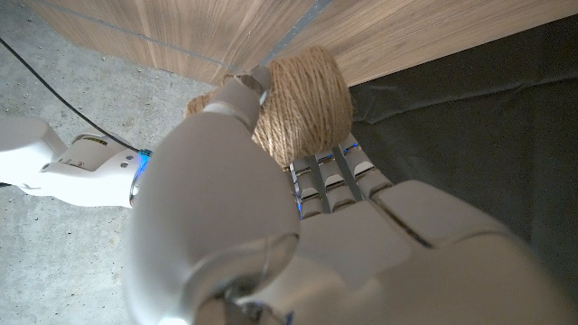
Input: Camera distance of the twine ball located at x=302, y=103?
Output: About 118 millimetres from the camera.
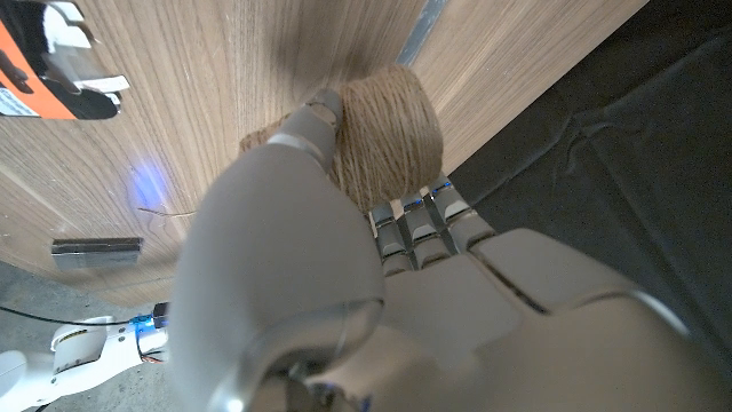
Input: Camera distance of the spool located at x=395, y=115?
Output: About 119 millimetres from the camera.
